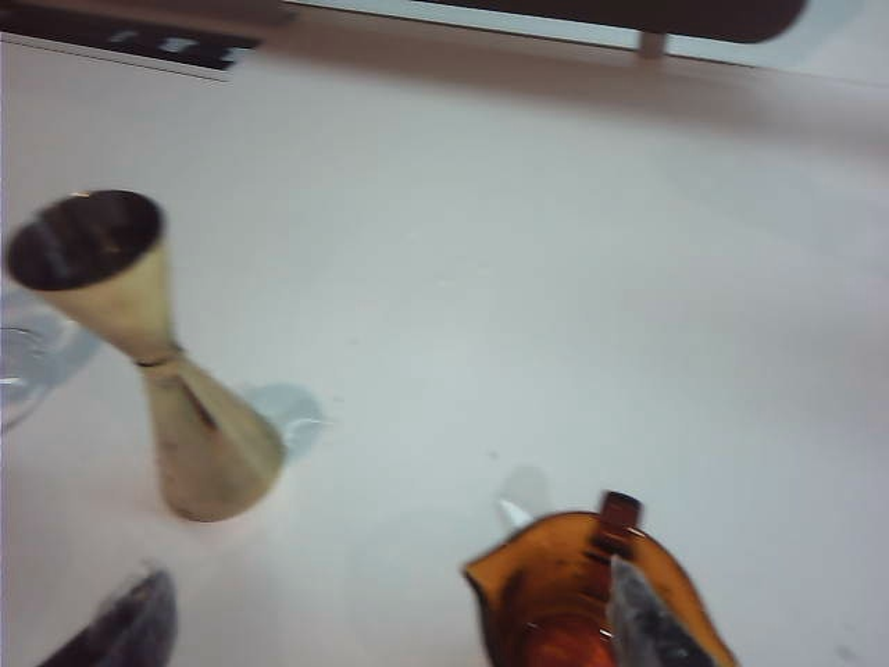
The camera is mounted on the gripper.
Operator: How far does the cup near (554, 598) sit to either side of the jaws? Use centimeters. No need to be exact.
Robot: Right: 4 cm
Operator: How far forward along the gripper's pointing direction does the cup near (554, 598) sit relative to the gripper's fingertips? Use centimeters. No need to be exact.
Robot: Roughly 6 cm
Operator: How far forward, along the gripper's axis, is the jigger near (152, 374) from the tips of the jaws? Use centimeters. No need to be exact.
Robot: Roughly 11 cm
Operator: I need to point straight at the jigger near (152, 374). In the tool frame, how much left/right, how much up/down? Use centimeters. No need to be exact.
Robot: Left: 10 cm, down: 4 cm
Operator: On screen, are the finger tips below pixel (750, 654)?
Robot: No
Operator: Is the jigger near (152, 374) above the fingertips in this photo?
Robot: Yes
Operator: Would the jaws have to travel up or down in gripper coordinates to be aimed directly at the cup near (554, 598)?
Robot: Down
